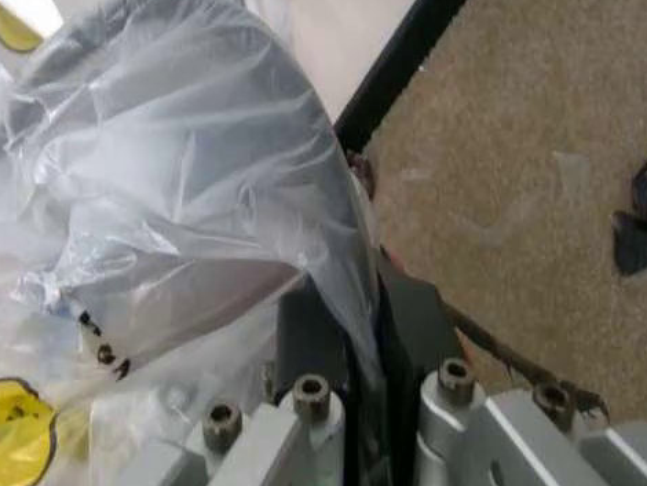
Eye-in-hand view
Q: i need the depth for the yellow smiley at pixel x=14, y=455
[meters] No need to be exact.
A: approximately 0.14 meters
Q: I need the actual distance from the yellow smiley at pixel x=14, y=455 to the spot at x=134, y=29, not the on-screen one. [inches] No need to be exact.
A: approximately 4 inches
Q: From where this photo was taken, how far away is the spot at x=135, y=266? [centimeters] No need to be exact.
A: approximately 14 centimeters
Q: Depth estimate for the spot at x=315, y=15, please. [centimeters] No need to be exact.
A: approximately 45 centimeters
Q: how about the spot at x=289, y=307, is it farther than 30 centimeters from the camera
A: no
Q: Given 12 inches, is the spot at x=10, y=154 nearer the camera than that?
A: yes
